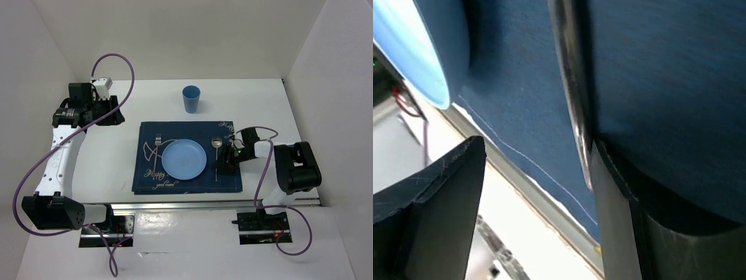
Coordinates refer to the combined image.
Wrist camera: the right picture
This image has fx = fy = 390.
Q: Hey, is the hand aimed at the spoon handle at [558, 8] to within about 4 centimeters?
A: No
